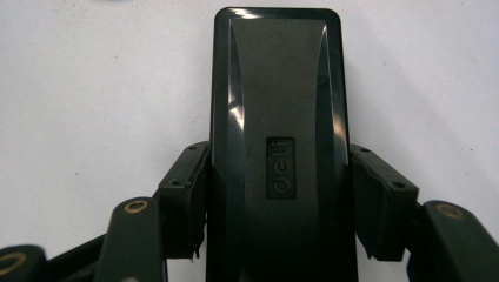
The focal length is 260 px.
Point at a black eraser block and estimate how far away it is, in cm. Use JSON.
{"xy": [280, 141], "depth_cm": 8.0}
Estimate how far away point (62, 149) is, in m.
0.113
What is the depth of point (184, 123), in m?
0.118
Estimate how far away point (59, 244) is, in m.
0.107
